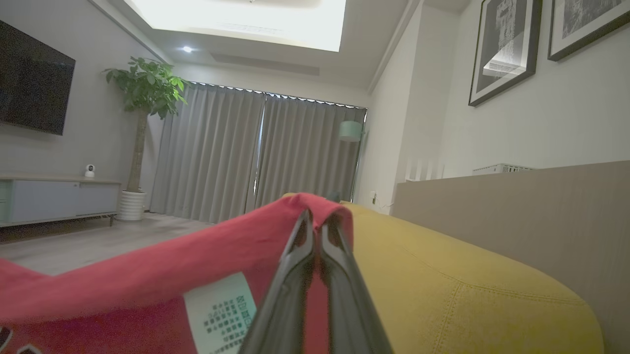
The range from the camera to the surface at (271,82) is 3.74 meters.
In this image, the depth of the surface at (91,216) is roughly 2.33 meters.
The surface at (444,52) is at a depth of 1.69 meters.
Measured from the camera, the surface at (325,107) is 3.76 meters away.
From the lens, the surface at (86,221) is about 2.60 meters away.
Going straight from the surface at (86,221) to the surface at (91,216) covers 0.43 meters.
